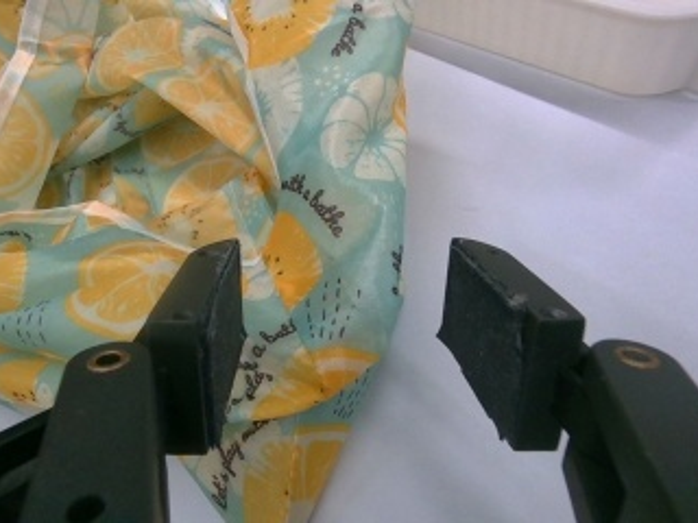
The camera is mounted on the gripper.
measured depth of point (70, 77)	21.9 cm
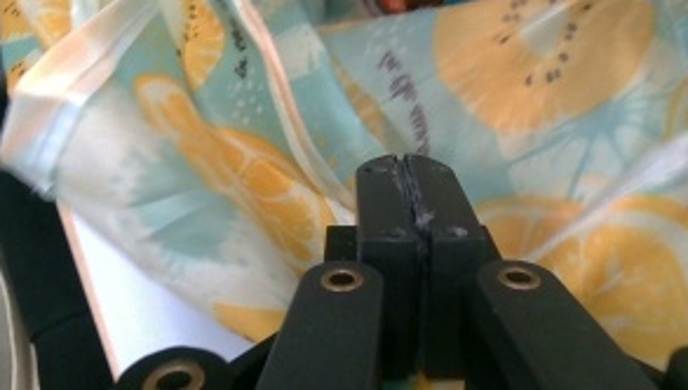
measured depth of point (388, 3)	12.3 cm
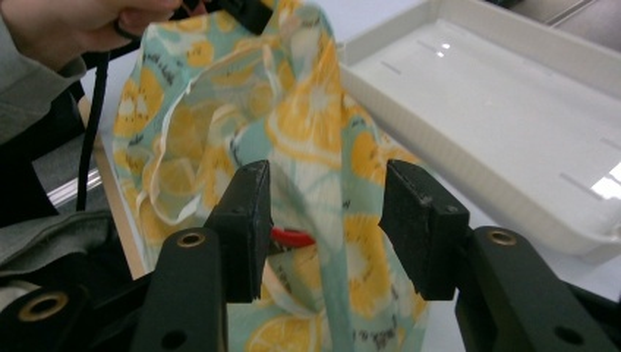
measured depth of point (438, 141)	29.3 cm
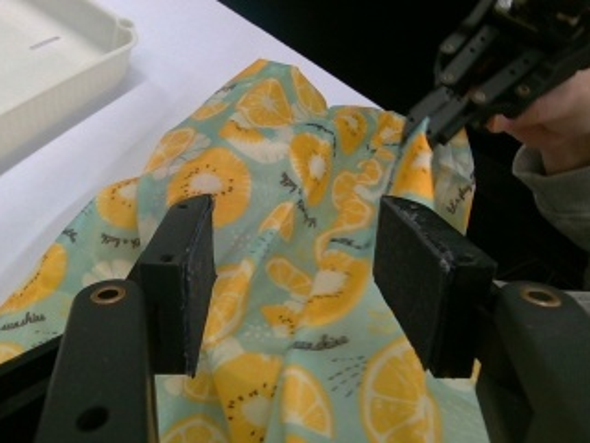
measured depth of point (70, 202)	25.9 cm
